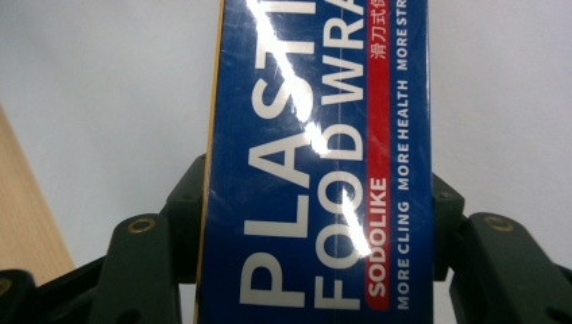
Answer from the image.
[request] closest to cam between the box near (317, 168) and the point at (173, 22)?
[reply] The box near (317, 168), it seems.
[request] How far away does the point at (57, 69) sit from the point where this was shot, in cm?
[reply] I'd estimate 19.2 cm.
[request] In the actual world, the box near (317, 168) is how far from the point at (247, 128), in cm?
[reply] ~2.1 cm
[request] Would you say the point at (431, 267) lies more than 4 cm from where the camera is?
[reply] Yes
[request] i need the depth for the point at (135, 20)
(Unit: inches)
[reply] Looks like 7.6 in.
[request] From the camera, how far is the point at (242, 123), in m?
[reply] 0.078 m.
